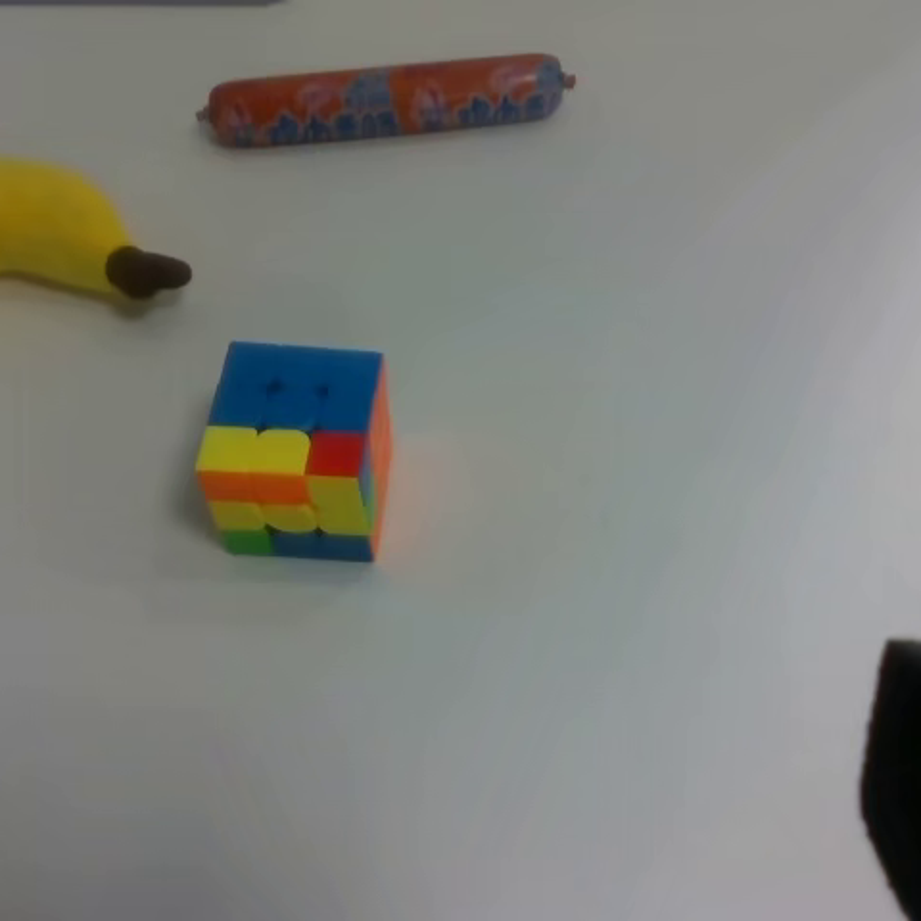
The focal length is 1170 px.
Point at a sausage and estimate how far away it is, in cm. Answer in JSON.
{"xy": [386, 96], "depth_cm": 62.1}
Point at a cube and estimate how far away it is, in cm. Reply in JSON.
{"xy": [300, 453], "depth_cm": 39.9}
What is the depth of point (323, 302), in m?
0.540
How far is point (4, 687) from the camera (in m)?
0.415
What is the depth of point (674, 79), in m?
0.651
